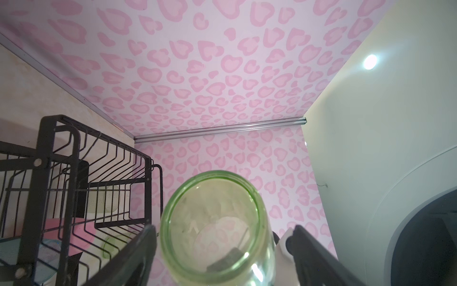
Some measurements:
Current distance from fingertips to the dish rack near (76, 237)? Measure in inches.
15.7 in from the fingertips.

